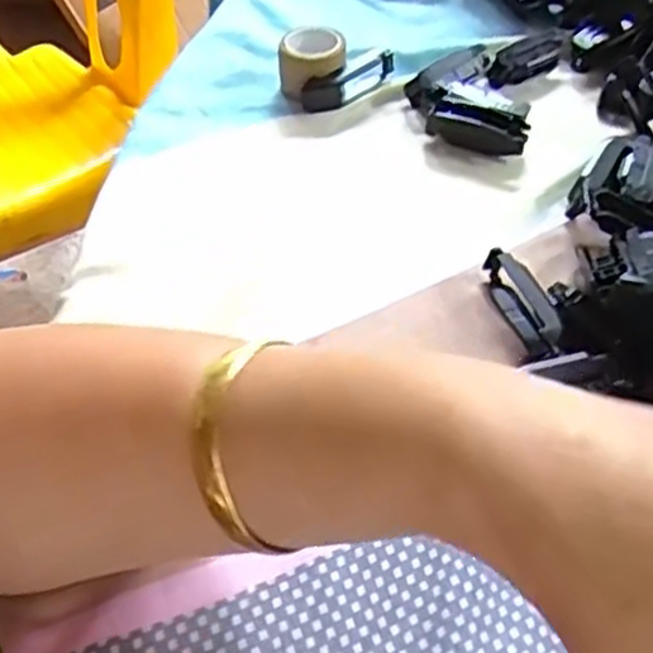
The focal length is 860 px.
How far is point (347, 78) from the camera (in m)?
0.436
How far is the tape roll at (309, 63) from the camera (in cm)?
44.7
